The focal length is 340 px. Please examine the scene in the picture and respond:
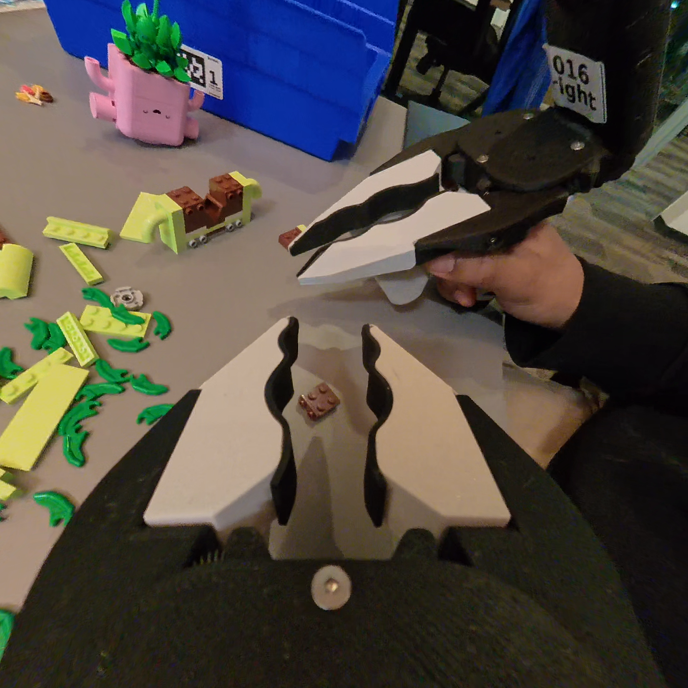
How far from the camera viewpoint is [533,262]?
0.20 m

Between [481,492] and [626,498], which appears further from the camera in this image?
[626,498]

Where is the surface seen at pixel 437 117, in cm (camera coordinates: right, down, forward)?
(12.5, -30.2, 47.1)

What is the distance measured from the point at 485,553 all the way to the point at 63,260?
9.84 inches

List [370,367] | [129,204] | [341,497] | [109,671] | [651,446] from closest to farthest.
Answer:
[109,671], [370,367], [341,497], [651,446], [129,204]

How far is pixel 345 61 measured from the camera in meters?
0.28

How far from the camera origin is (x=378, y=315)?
0.25 meters

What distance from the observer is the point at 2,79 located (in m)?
0.27

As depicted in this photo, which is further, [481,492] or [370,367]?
[370,367]

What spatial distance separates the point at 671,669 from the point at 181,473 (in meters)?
0.19

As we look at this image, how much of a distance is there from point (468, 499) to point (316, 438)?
122 mm

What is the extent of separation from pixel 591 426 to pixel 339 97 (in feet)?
1.05

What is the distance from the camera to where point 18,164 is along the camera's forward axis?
228 millimetres

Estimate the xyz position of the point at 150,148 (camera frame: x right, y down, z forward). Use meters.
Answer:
(-0.158, -0.158, 0.279)

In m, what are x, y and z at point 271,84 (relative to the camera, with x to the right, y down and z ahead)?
(-0.063, -0.223, 0.301)

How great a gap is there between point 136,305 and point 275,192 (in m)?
0.16

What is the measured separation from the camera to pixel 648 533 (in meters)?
0.16

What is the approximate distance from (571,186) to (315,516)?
8.01 inches

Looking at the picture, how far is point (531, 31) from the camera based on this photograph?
1.51 m

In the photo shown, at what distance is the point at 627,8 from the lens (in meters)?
0.13

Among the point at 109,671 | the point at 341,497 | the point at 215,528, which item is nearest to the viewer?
the point at 109,671

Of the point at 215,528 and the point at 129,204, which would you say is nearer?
the point at 215,528

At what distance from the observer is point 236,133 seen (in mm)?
328
